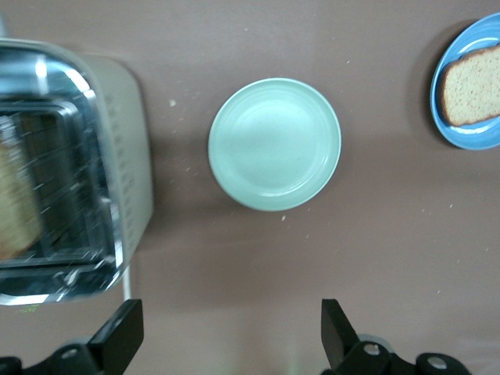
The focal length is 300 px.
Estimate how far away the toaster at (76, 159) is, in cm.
29.4
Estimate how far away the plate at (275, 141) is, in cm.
45.0
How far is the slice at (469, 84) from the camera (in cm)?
45.0
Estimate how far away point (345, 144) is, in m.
0.48
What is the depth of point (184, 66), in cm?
41.9
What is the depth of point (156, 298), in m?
0.54
